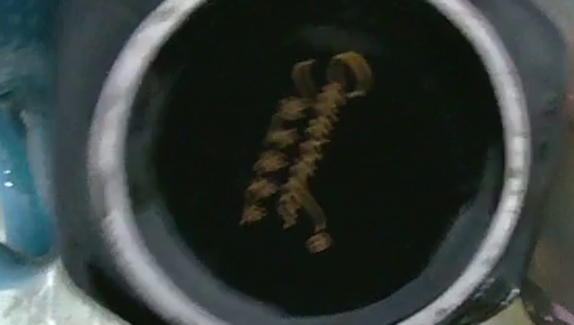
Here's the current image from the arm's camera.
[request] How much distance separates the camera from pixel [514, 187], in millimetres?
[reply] I'd say 79 millimetres.
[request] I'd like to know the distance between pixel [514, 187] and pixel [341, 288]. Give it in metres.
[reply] Close to 0.024 metres.
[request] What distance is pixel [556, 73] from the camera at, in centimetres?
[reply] About 8.0 centimetres from the camera.
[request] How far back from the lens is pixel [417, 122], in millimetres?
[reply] I'd say 82 millimetres.
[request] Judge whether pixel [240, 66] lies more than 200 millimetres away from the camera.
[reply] no
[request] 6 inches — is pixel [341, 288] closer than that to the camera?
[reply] yes
